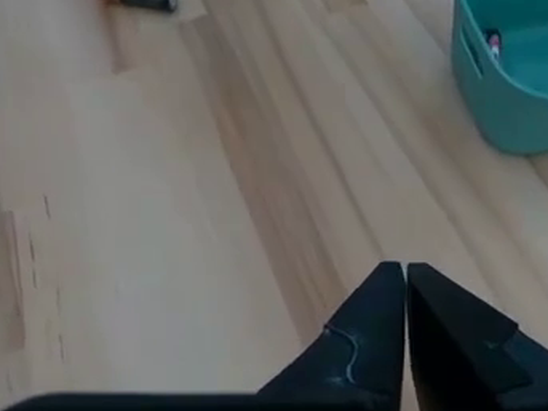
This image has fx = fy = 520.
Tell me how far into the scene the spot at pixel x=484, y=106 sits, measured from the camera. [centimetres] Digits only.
24.6
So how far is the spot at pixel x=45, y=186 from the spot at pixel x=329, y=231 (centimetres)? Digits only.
14.6
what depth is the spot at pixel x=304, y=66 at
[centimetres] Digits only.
30.2
